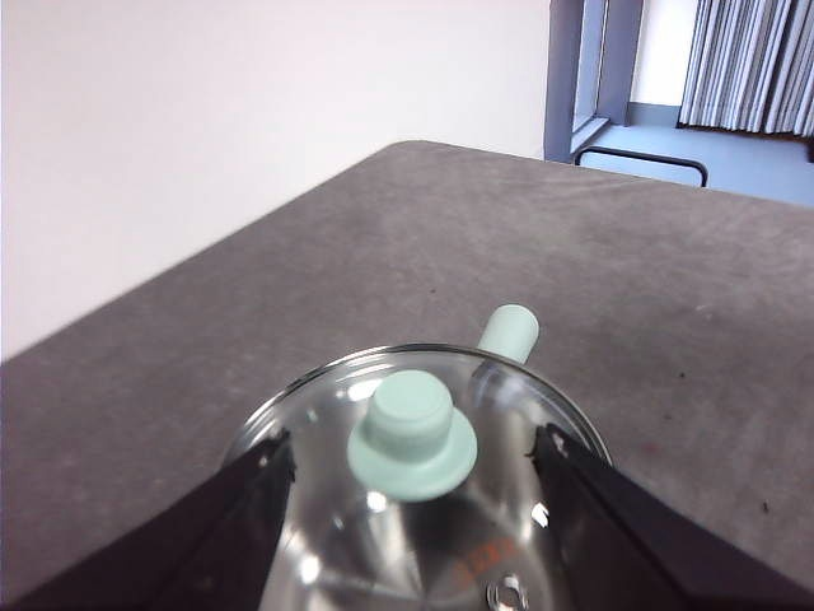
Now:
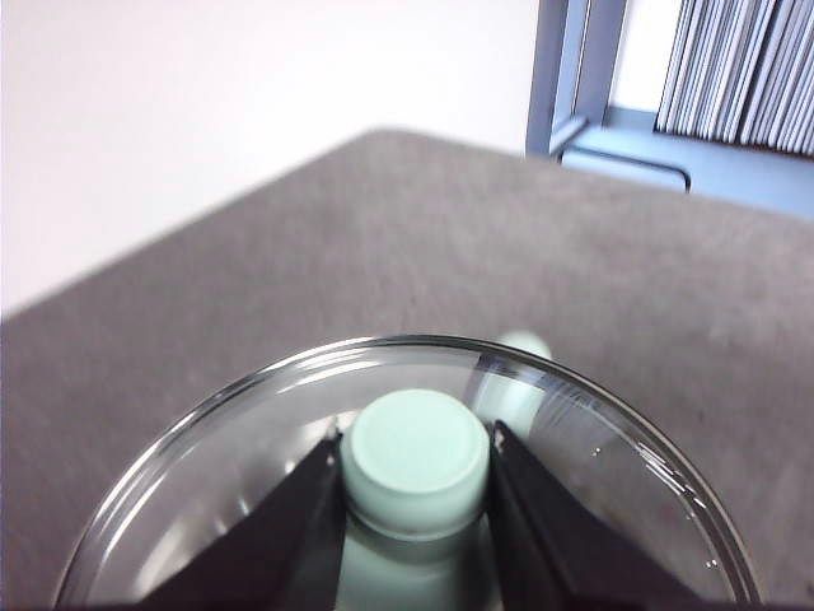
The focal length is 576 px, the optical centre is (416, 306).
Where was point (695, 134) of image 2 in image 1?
[718, 126]
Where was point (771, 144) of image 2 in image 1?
[797, 132]
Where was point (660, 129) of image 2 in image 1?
[683, 123]
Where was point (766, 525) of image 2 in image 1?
[732, 460]
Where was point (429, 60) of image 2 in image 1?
[445, 75]
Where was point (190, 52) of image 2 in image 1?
[234, 84]
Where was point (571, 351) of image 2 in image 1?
[571, 327]
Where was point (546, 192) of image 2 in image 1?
[553, 191]
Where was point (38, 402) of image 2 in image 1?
[125, 380]
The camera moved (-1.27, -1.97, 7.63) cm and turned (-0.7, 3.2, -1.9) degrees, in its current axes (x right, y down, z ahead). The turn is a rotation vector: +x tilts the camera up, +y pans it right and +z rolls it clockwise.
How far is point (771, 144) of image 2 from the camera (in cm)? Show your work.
Same point in image 1: (797, 132)
Lens distortion: small
Corrected for the turn = (797, 132) rotated by (0.7, -3.2, 1.9) degrees = (759, 142)
Parallax in x = 759 − 771 = -12 px
Pixels from centre = 759 − 416 = 343 px
Depth = (focal length × move right − pixels from centre × move ahead) ÷ parallax = (576 × (-1.27) − 343 × 7.63) ÷ (-12) = (-731.52 − 2617.09) ÷ (-12) = -3348.61 ÷ (-12) = 279.1 cm
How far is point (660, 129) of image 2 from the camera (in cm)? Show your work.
Same point in image 1: (683, 123)
Lens distortion: small
Corrected for the turn = (683, 123) rotated by (0.7, -3.2, 1.9) degrees = (652, 128)
Parallax in x = 652 − 660 = -8 px, too small to triangulate
Depth ≈ 300.9 cm
